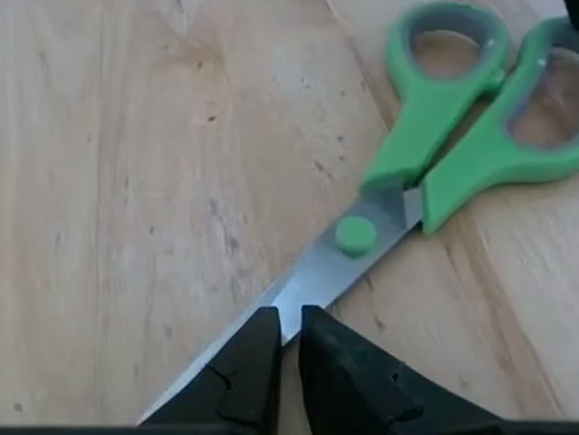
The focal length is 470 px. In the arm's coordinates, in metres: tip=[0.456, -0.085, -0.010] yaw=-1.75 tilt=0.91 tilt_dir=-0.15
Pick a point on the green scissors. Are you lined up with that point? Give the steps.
Green scissors: pixel (444, 133)
Spot straight below the gripper: (285, 323)
Offset right in the image: about 0.042 m
Offset up in the image: about 0.046 m
Image right, in the arm's axes = (cos(yaw), sin(yaw)) = (cos(-1.75), sin(-1.75)) = (-0.178, -0.984)
Image up, in the arm's axes = (-sin(yaw), cos(yaw)) = (0.984, -0.178)
Move = offset right * image right + offset up * image up = 0.042 * (-0.178, -0.984) + 0.046 * (0.984, -0.178) = (0.038, -0.050) m
Target = tip + move = (0.456, -0.085) + (0.038, -0.050) = (0.494, -0.135) m
Length of the move = sqrt(0.038^2 + (-0.050)^2) = 0.063 m
Lined up (within 0.02 m)? 0.063 >= 0.02, so no
